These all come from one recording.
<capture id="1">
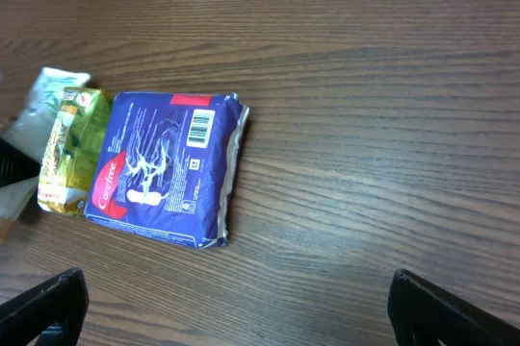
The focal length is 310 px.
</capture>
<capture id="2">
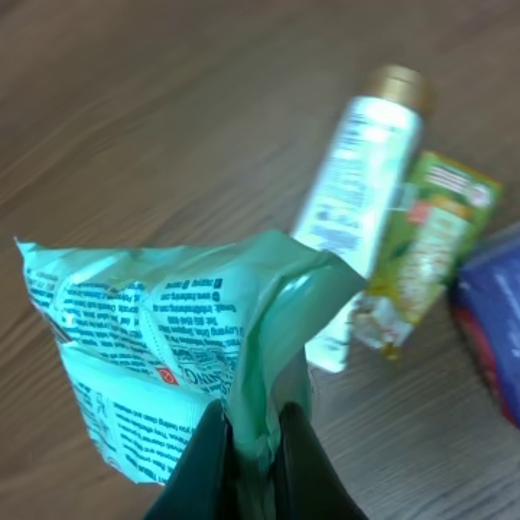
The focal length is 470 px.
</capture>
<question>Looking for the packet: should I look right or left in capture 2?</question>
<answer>right</answer>
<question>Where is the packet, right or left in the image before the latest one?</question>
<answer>left</answer>
